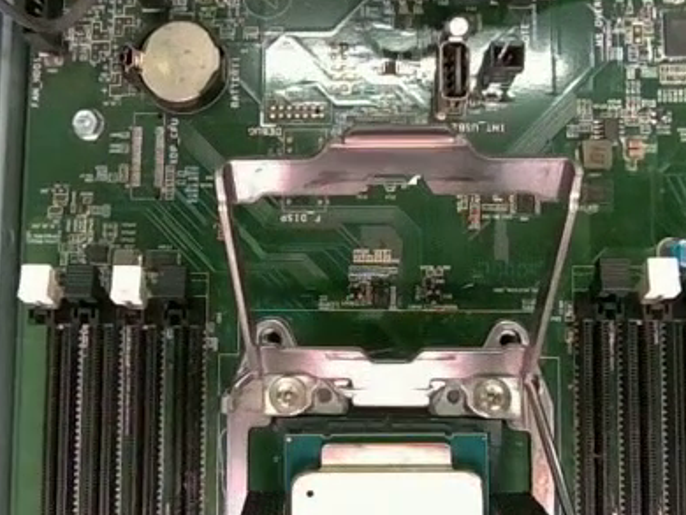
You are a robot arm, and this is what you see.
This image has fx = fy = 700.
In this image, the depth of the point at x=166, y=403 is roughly 0.165 m.
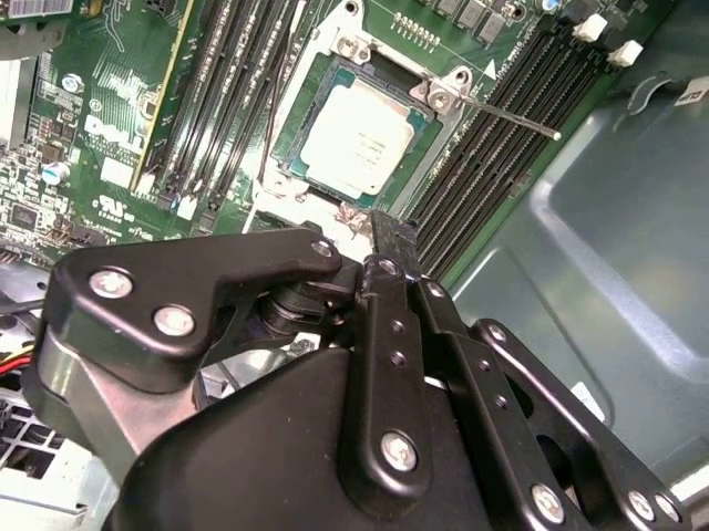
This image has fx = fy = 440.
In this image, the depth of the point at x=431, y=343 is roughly 0.108 m.
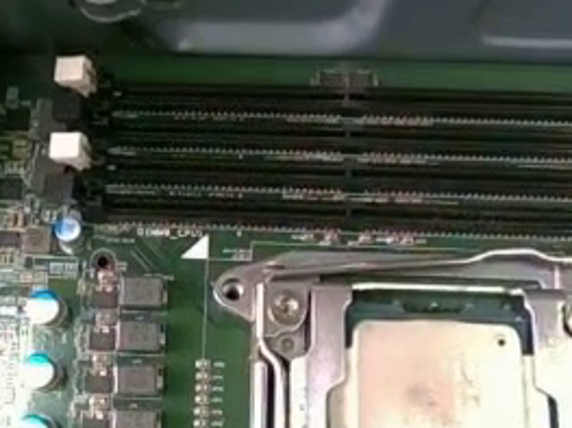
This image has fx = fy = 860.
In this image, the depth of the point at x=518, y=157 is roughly 0.223 m.
